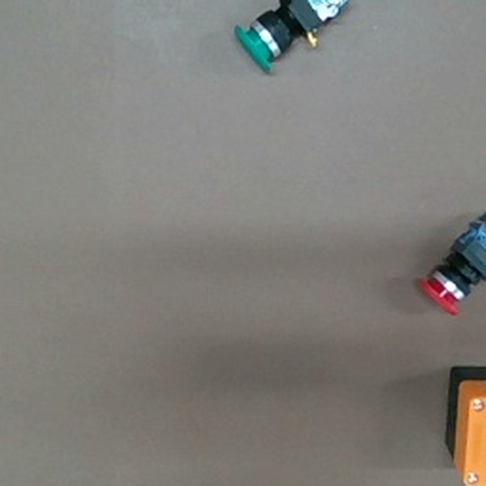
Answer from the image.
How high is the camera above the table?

55.1 cm

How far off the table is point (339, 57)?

0.0 cm

